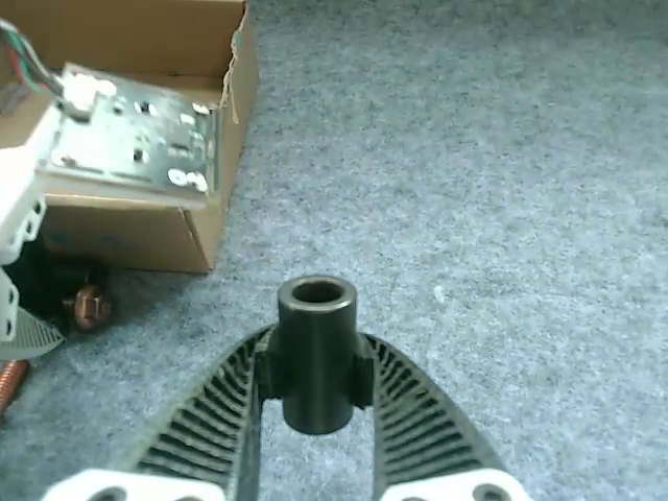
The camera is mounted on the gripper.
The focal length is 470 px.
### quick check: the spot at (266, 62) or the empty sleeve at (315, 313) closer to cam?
The empty sleeve at (315, 313)

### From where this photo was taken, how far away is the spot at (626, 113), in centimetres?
Approx. 29.0 cm

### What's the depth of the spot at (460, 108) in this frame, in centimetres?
Approx. 29.2 cm

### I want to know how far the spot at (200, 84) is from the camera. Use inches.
Approx. 11.8 in

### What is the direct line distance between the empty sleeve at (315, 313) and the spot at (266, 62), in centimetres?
Approx. 25.9 cm

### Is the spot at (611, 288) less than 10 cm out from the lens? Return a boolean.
False

